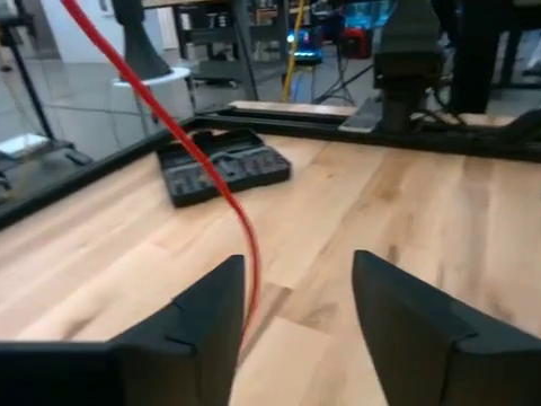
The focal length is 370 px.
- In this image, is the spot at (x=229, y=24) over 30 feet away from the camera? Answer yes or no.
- No
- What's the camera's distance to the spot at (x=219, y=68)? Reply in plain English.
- I'd say 11.0 feet.
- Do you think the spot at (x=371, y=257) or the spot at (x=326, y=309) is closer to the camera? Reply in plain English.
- Closer: the spot at (x=371, y=257)
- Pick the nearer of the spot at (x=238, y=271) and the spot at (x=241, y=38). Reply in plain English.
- It looks like the spot at (x=238, y=271) is nearer.
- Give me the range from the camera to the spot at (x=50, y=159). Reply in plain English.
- That's 9.4 feet.
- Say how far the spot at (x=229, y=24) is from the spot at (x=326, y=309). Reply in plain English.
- My estimate is 12.1 feet.
